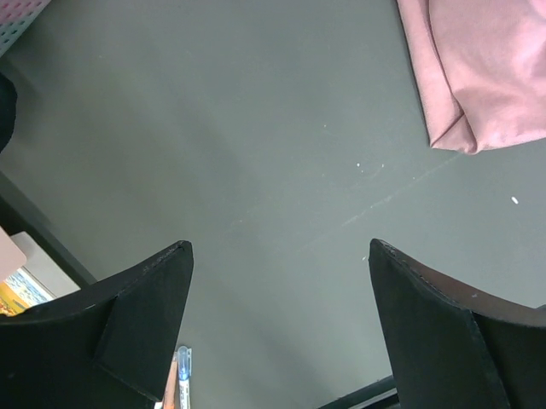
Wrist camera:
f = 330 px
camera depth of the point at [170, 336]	12.0 centimeters
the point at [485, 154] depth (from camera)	28.3 centimeters
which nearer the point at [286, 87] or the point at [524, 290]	the point at [286, 87]
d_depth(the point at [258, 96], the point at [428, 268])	17.6 centimeters
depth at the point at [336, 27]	26.0 centimeters
